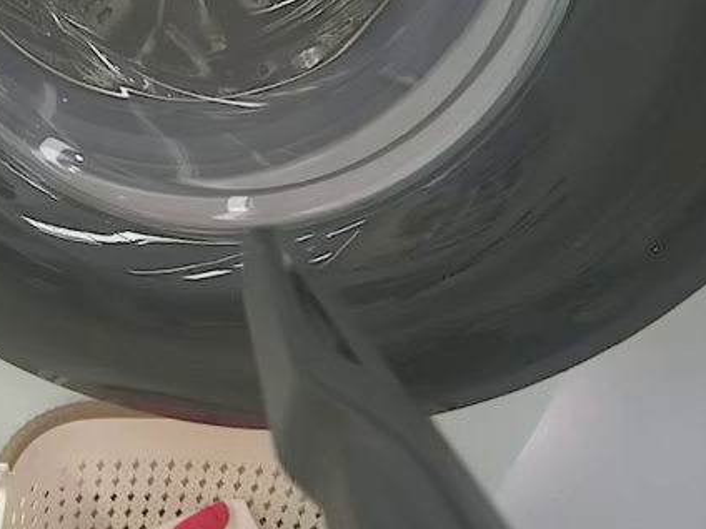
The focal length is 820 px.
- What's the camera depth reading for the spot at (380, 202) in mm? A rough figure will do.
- 475 millimeters
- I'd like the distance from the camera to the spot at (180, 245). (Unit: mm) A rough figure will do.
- 465 millimeters
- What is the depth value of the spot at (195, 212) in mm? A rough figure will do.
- 469 millimeters
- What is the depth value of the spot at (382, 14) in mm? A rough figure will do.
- 465 millimeters
